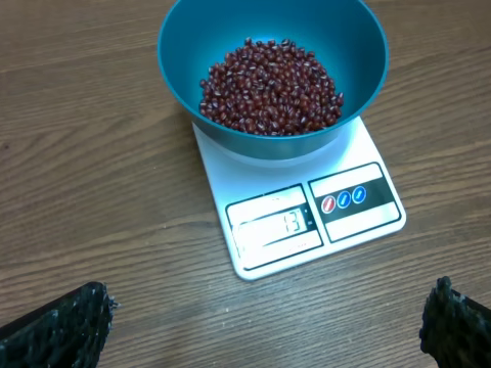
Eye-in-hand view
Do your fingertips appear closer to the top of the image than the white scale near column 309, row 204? no
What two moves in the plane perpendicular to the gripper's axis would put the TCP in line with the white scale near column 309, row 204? 3.0 centimeters to the right, then 6.6 centimeters down
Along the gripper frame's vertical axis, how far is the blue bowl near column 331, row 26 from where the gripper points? 7.0 centimeters up
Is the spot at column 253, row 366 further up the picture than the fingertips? no
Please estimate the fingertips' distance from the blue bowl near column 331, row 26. 26.6 centimeters
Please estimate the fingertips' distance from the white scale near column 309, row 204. 18.7 centimeters
